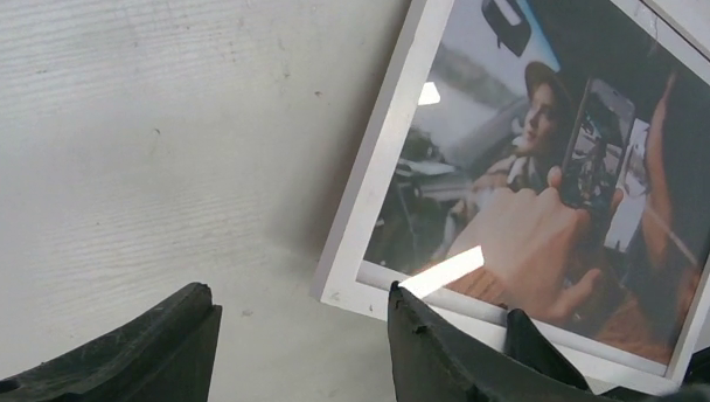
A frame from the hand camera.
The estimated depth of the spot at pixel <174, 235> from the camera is 35.1 cm.
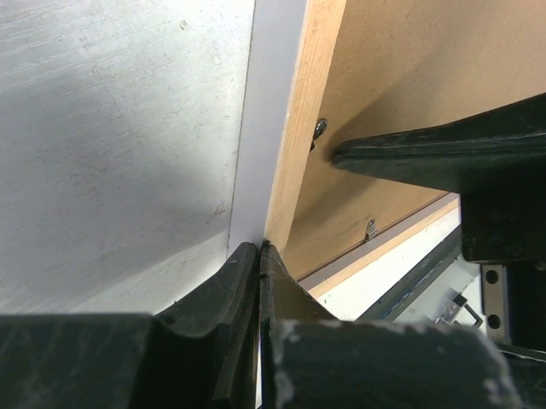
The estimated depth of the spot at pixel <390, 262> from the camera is 35.4 cm.
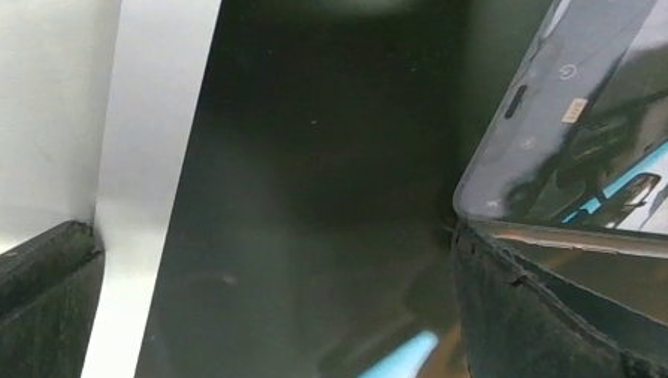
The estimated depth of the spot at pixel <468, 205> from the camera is 15.0 cm.
